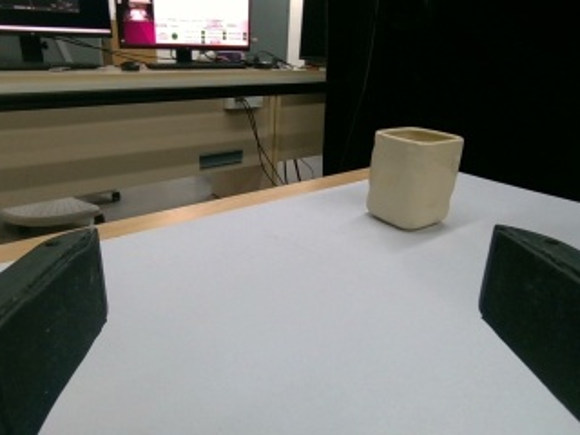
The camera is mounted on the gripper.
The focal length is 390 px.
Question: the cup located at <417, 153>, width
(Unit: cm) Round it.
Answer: It measures about 10 centimetres.

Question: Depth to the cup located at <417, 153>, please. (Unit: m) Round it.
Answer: The depth is 0.43 metres.

